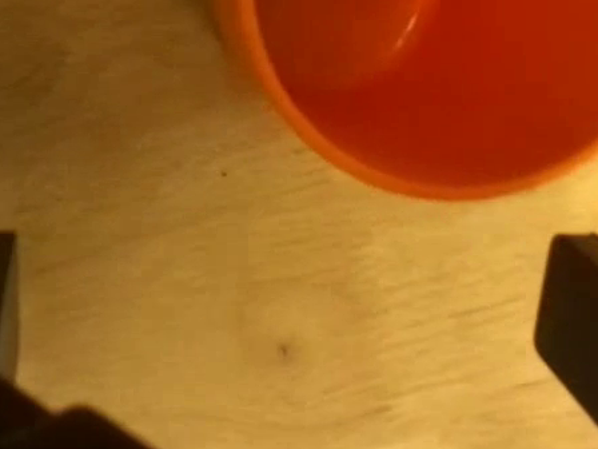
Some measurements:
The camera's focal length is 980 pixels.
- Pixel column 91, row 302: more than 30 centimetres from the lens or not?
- no
